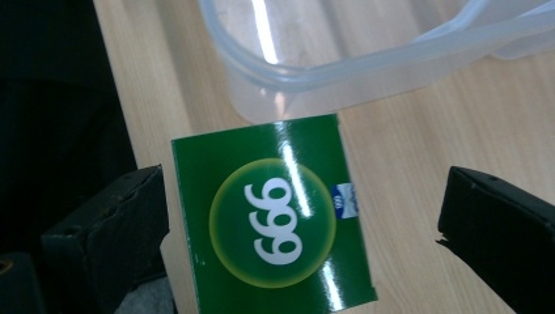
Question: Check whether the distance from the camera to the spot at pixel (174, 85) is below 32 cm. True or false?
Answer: true

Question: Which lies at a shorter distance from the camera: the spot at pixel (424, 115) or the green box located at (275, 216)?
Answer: the green box located at (275, 216)

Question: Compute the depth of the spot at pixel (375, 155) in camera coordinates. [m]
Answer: 0.214 m

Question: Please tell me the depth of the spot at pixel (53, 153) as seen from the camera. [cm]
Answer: 22.6 cm

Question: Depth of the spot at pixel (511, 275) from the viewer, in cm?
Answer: 6.6 cm

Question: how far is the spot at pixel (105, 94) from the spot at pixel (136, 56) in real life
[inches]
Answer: 2.7 in

